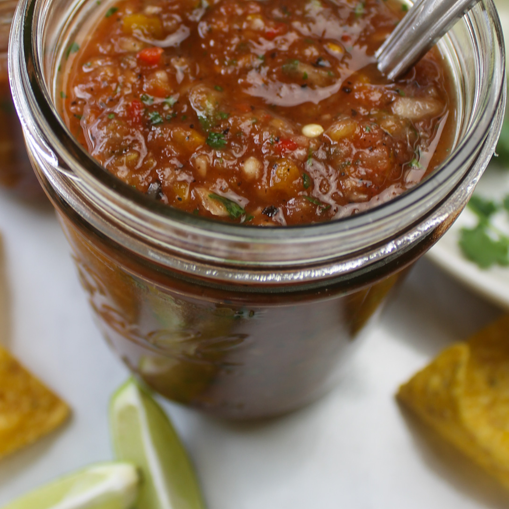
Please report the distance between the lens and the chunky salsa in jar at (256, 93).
approx. 8.7 in

